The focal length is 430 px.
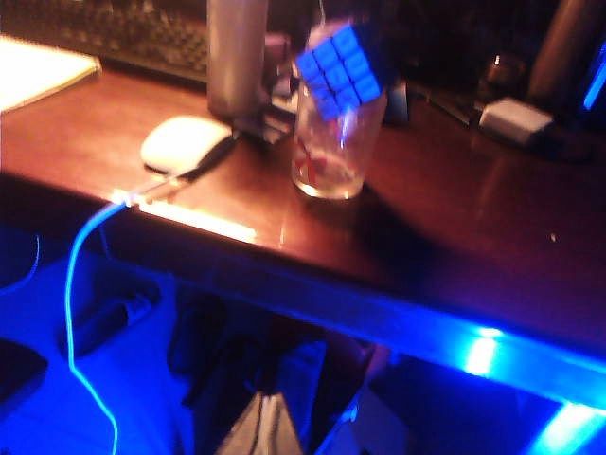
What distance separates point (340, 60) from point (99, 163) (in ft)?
0.776

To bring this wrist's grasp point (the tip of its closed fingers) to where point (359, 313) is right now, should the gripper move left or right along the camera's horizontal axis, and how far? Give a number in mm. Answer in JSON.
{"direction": "right", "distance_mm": 47}

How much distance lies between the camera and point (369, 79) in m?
0.343

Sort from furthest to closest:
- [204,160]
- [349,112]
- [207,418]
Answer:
[207,418], [204,160], [349,112]

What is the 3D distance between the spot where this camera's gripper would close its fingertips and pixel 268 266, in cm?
24.7

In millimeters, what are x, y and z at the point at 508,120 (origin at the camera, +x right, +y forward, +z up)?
(270, 591, 147)

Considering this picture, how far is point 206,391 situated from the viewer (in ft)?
3.636

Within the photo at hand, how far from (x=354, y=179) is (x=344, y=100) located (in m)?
0.075

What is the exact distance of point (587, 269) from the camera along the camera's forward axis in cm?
37.6

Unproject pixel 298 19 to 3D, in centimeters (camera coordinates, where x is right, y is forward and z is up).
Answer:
(-2.3, 80.3, 38.9)

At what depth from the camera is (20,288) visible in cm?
127.3

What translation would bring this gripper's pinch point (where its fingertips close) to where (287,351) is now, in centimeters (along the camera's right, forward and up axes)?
(-3.6, 72.1, -19.4)

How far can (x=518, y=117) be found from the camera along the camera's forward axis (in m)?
0.600

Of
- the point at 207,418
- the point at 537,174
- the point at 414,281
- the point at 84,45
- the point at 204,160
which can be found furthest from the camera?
the point at 207,418

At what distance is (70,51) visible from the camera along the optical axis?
0.595 meters

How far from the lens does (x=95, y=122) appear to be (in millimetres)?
462

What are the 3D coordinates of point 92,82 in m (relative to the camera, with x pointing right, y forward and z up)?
(-0.276, 0.545, 0.184)

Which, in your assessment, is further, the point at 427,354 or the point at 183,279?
the point at 183,279

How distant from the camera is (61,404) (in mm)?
1020

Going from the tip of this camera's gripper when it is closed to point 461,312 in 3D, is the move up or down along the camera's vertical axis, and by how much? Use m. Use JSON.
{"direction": "down", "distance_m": 0.023}

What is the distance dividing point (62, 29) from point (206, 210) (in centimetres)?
46.2

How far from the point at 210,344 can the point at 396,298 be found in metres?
0.994

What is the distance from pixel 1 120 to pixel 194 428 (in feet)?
2.738

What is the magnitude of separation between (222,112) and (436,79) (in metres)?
0.438

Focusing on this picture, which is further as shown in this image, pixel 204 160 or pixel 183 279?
pixel 204 160

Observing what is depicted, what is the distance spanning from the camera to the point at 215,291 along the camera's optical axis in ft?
1.220

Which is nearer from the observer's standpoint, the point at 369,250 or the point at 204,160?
the point at 369,250
